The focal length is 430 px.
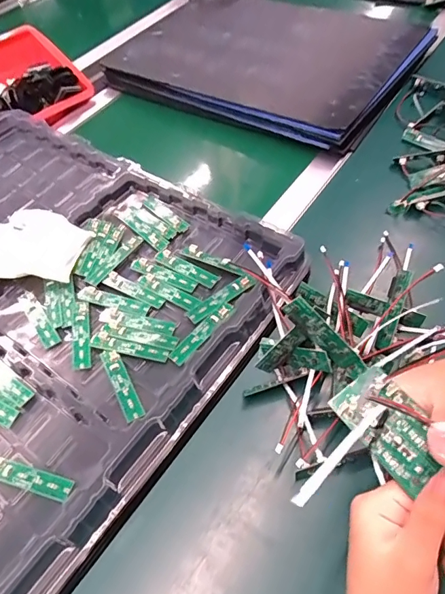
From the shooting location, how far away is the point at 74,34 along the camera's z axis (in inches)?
55.99

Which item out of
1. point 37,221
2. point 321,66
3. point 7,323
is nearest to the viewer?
point 7,323

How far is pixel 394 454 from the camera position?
27.1 cm

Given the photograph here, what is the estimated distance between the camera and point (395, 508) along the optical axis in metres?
0.26

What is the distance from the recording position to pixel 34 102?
764mm

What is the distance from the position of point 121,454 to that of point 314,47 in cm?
73.3

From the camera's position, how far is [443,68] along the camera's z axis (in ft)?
2.72

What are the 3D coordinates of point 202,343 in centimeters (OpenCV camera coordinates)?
(-2.0, 4.6, 42.8)

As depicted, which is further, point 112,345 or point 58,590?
point 112,345

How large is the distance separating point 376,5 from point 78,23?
945mm

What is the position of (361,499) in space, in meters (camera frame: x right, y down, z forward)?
(0.087, 0.127, 0.271)

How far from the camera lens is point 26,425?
0.40 metres

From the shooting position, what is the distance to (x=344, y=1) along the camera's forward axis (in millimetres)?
997

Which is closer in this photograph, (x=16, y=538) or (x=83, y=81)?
(x=16, y=538)

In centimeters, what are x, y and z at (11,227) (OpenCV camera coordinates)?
(-27.2, -9.0, 55.6)

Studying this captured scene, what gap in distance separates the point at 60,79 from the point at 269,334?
624 mm

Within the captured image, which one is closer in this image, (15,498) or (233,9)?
(15,498)

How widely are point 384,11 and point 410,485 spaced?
1.06m

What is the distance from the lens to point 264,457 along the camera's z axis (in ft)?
1.31

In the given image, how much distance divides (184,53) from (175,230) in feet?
1.47

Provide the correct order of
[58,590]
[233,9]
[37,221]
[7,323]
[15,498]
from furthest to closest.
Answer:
[233,9] → [37,221] → [7,323] → [15,498] → [58,590]

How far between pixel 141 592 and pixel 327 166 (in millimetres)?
790

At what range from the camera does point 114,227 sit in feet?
1.77
